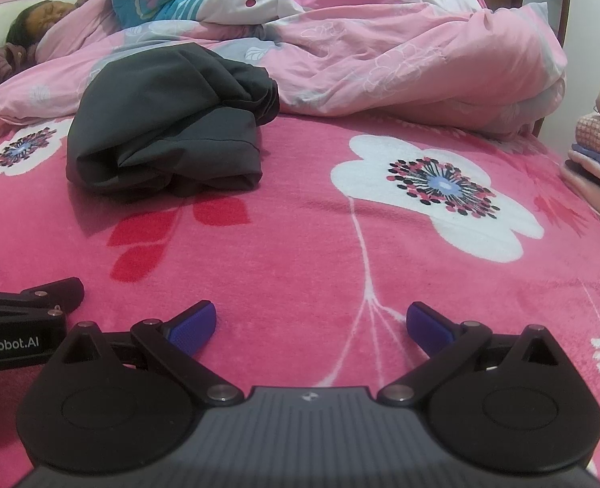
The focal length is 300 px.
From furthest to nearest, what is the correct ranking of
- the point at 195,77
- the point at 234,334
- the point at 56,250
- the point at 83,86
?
the point at 83,86 > the point at 195,77 > the point at 56,250 > the point at 234,334

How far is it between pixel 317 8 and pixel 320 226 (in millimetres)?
513

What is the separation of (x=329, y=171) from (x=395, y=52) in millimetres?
247

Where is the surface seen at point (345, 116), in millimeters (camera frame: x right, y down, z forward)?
(69, -195, 425)

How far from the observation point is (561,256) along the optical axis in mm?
219

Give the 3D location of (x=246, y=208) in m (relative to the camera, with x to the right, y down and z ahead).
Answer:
(-0.042, -0.028, 0.230)

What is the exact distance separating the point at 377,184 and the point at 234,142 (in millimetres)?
143

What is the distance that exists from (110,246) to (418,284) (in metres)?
0.209

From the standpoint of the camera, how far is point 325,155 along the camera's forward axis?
0.322 m

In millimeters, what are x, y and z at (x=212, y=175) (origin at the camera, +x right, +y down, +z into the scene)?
(-69, -54, 226)

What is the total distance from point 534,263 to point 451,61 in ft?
0.931

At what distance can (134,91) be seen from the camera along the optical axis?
176 mm

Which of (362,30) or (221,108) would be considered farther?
(362,30)

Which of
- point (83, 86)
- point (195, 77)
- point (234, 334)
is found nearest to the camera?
point (234, 334)

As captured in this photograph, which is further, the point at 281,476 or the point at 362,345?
the point at 362,345

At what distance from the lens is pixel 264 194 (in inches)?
9.78

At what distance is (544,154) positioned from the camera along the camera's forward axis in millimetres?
540

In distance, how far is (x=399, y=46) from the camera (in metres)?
0.364

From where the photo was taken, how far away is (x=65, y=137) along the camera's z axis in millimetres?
330

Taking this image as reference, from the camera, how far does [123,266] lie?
0.550 feet

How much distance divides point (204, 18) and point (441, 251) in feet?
2.150

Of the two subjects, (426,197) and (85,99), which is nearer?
(85,99)

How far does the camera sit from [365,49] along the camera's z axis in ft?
1.301
